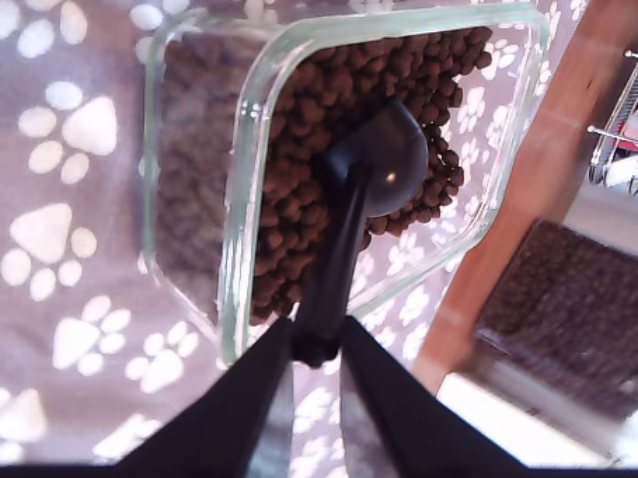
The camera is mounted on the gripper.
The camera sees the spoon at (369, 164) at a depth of 22.5 cm.
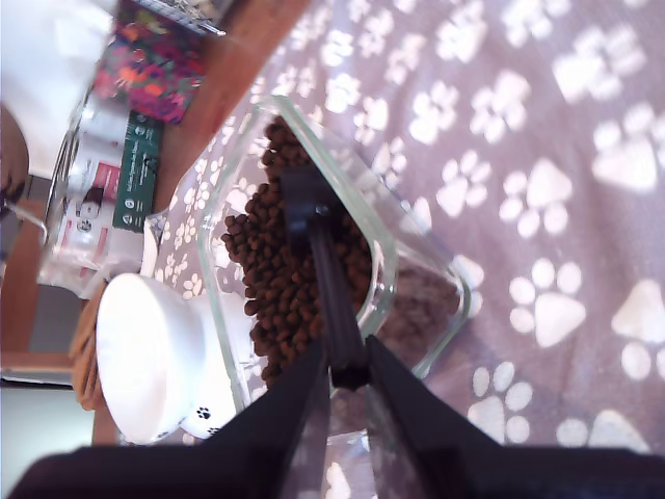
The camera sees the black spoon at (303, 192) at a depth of 22.8 cm.
